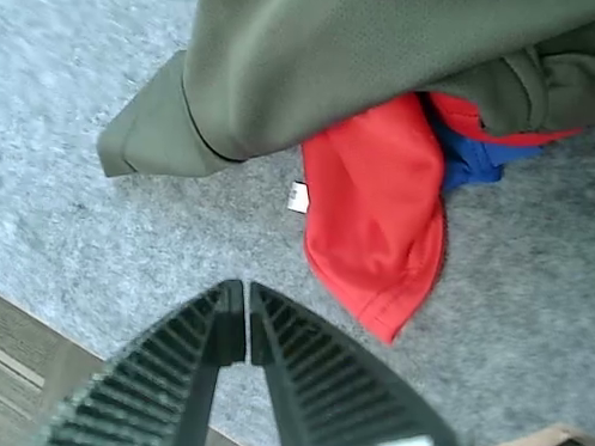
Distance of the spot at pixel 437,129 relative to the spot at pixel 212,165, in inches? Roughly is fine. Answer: around 4 in
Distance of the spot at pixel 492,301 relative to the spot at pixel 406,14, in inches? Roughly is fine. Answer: around 6 in
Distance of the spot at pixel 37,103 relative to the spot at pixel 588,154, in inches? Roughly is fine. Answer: around 12 in
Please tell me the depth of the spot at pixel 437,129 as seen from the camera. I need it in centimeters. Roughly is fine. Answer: around 22 cm
